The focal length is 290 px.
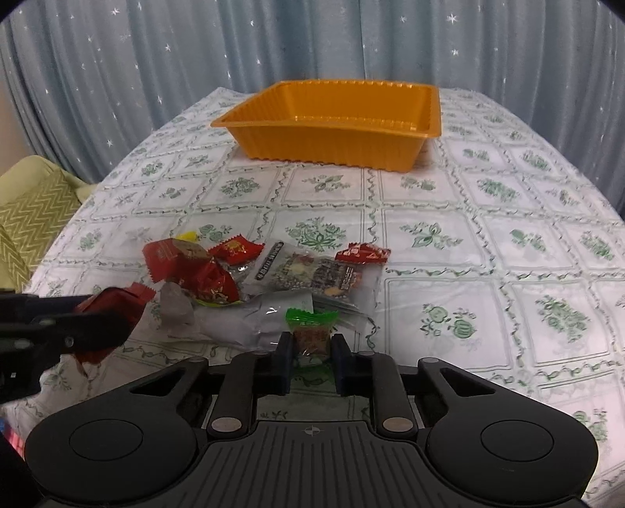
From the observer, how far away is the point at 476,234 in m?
0.23

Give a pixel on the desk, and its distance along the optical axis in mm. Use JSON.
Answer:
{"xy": [508, 235], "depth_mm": 224}

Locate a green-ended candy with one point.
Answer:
(311, 332)

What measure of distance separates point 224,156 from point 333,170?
6.98 inches

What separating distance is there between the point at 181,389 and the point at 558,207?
1.244ft

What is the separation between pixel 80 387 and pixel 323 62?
2.750 ft

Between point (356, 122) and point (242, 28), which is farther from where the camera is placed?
point (242, 28)

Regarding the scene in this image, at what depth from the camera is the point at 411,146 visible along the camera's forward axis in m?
0.27

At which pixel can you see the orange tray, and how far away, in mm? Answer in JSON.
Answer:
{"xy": [336, 129], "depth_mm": 280}

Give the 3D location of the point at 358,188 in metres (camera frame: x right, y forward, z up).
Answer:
(0.050, 0.299, 0.087)

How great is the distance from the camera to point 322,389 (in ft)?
0.52

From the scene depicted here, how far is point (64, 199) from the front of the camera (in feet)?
2.67

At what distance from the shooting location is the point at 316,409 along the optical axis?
0.15 metres

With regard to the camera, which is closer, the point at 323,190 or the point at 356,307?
the point at 356,307

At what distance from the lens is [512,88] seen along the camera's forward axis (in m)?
0.62

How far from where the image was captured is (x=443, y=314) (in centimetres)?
18.1

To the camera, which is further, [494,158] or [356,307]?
[494,158]

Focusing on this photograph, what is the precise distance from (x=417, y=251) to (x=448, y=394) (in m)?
0.17

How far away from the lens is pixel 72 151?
87.7 cm

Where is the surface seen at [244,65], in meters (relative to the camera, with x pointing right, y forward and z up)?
(-0.196, 0.690, 0.602)
